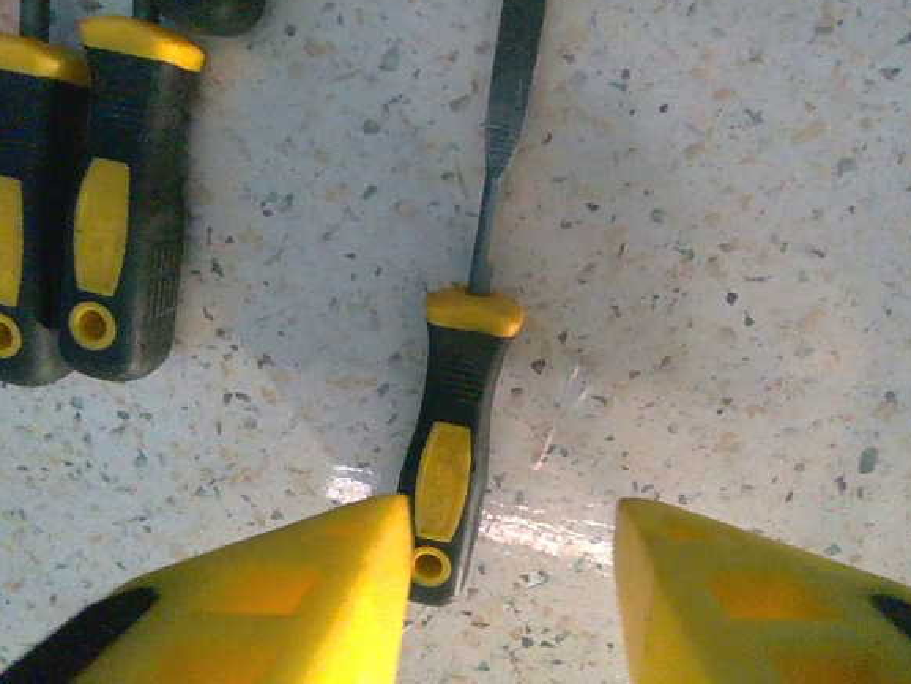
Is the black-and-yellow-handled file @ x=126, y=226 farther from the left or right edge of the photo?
right
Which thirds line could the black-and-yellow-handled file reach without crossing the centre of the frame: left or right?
left
